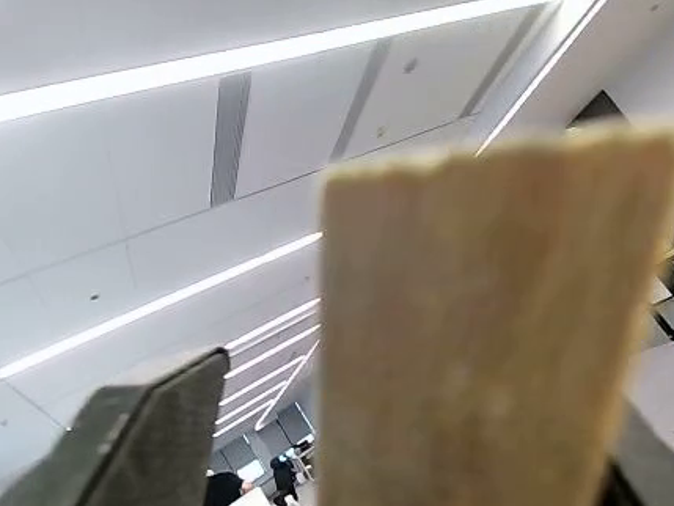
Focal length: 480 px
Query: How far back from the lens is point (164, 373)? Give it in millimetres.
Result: I'd estimate 78 millimetres.
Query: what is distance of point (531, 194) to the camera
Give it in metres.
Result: Around 0.048 metres.
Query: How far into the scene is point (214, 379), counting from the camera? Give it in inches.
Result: 3.6 inches, roughly.
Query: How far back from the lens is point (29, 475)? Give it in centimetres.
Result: Close to 6.0 centimetres.
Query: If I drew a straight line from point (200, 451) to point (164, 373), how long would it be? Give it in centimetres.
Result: Roughly 1.7 centimetres in a straight line.
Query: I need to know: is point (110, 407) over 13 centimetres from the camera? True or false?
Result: False
